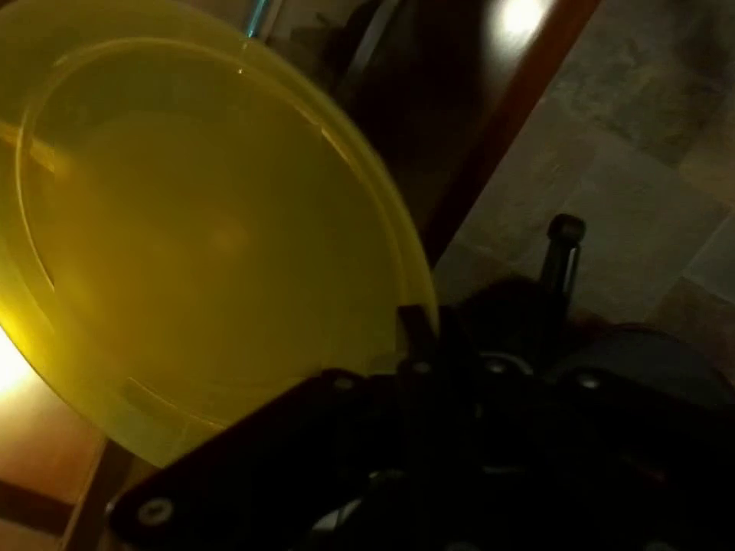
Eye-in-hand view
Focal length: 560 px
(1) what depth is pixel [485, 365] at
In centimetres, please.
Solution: About 13.1 centimetres.
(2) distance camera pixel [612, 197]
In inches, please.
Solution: Close to 45.3 inches.
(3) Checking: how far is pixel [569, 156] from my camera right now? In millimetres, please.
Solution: It's 1123 millimetres away.
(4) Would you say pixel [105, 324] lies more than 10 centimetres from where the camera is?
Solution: Yes.
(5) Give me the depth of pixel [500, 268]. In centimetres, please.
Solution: Its depth is about 121.3 centimetres.
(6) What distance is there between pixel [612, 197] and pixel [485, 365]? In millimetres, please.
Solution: Around 1130 millimetres.
